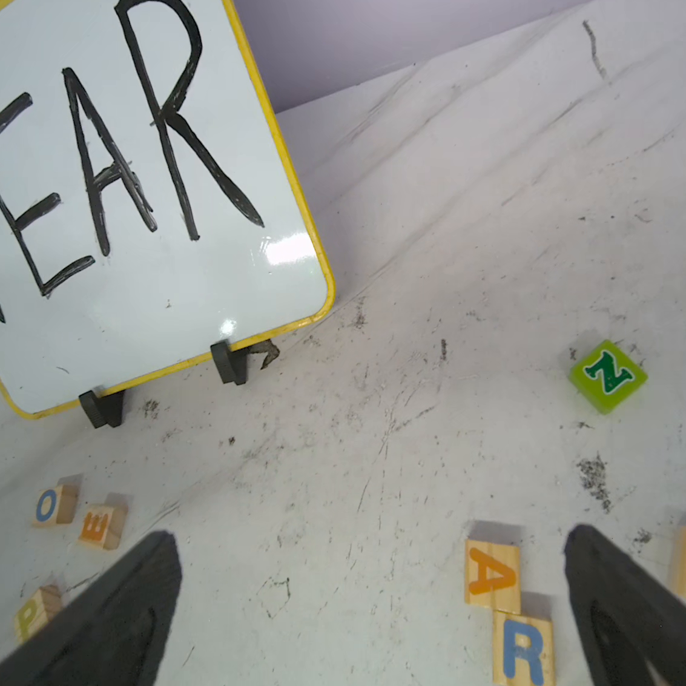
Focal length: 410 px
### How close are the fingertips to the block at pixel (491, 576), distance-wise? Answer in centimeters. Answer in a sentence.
The block at pixel (491, 576) is located 16.8 centimeters from the end effector's fingertips.

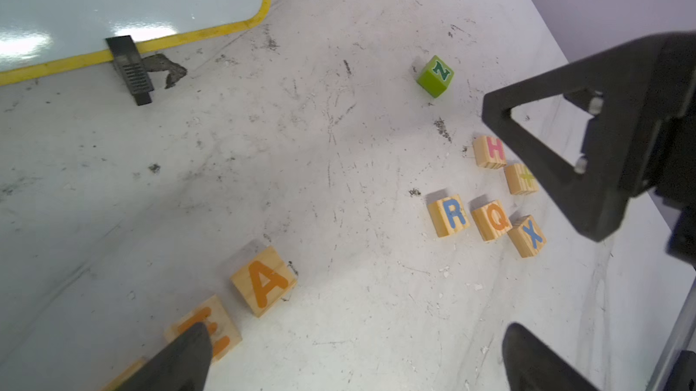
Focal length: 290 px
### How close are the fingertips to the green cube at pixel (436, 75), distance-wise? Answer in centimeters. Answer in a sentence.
The green cube at pixel (436, 75) is located 27.4 centimeters from the end effector's fingertips.

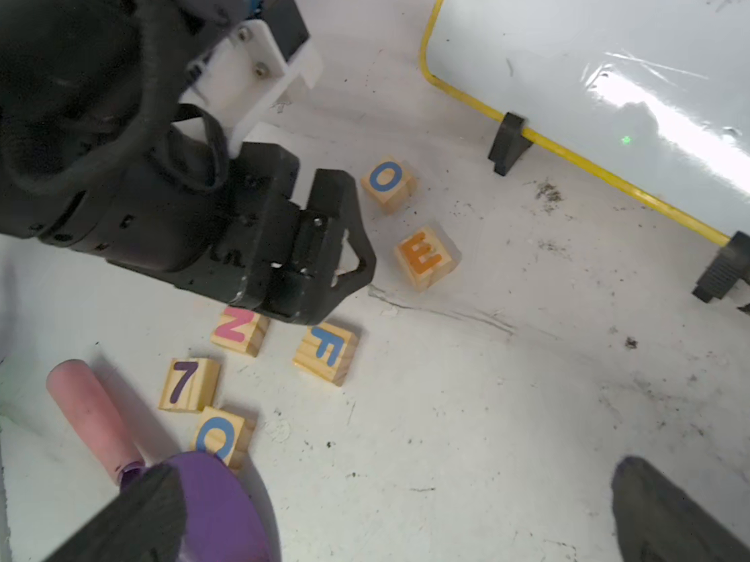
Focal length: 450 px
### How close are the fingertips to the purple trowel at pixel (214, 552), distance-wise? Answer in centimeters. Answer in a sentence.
The purple trowel at pixel (214, 552) is located 19.5 centimeters from the end effector's fingertips.

